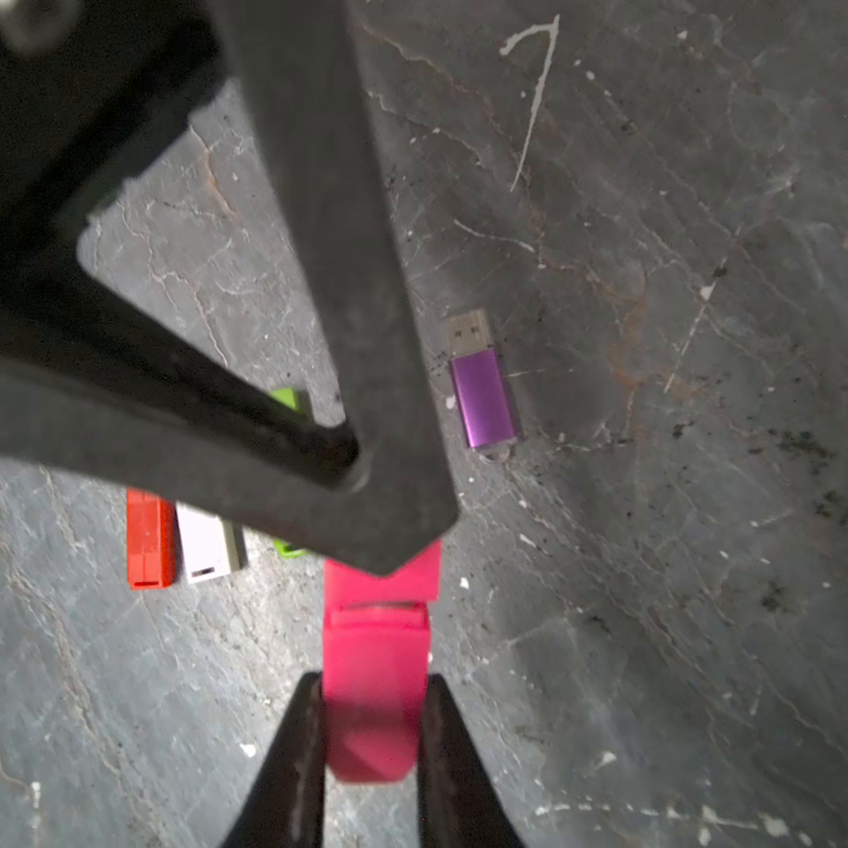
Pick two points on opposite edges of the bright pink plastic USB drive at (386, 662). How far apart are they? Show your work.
Real size ≈ 1.9 cm
Edges: (322, 661), (429, 663)
Apparent size = √((429 - 322)² + (663 - 661)²) = 107 px
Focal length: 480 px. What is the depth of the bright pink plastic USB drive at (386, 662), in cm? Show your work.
Distance = focal length × real size / apparent size = 480 × 1.9 / 107 = 8.5 cm
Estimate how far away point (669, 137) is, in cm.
17.6
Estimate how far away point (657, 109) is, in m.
0.178
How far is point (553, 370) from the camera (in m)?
0.173
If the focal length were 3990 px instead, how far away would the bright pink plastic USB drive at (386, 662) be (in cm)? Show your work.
Distance = focal length × real size / apparent size = 3990 × 1.9 / 107 = 70.9 cm
